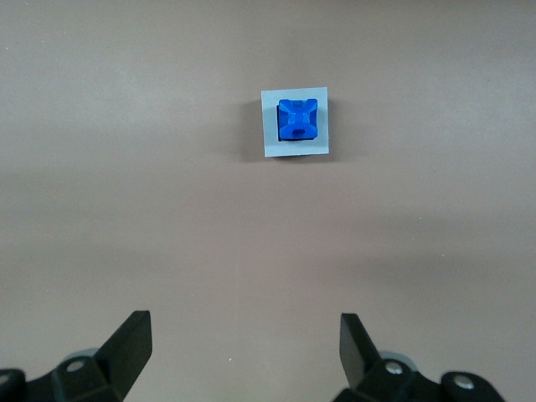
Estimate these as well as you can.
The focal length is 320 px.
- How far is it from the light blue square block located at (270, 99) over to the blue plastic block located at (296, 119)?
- About 0.075 m, straight-line.
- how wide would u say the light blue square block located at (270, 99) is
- Something like 0.091 m.
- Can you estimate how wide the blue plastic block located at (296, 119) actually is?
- 0.049 m wide.
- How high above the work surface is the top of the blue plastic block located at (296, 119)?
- It reaches 0.138 m.
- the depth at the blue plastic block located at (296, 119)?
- The camera is 0.393 m from the blue plastic block located at (296, 119).
